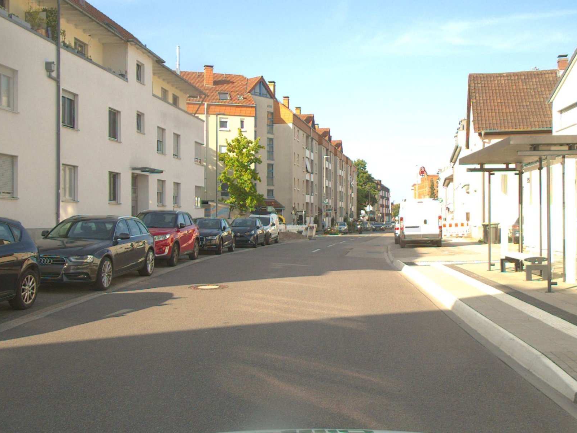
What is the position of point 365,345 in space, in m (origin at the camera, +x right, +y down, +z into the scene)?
(0.90, 1.44, 6.83)

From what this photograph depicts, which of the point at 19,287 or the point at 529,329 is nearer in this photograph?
the point at 529,329

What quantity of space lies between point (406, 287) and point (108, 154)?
1772cm

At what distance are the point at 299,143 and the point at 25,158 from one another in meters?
52.2

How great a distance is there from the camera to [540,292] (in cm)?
993

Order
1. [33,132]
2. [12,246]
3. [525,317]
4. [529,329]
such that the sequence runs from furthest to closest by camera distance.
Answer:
[33,132] > [12,246] > [525,317] > [529,329]

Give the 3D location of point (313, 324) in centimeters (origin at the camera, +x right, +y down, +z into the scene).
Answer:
(35, 144, 811)

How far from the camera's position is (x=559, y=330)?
269 inches

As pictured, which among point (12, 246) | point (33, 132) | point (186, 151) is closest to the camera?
point (12, 246)

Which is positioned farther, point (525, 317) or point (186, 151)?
point (186, 151)

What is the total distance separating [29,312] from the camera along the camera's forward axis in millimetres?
9203

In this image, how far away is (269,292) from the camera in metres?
11.3

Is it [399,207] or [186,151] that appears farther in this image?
[186,151]

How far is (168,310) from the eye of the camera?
9385mm

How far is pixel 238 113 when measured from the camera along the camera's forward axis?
61.1m

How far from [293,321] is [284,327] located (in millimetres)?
346

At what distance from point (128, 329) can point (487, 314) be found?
4.94 meters

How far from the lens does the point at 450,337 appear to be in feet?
24.2

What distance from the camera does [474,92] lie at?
35733 millimetres

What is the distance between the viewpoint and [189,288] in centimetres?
1222

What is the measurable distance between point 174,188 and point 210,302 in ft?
80.7

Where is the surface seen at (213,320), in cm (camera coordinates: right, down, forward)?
(-106, 141, 828)

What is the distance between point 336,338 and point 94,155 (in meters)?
20.0
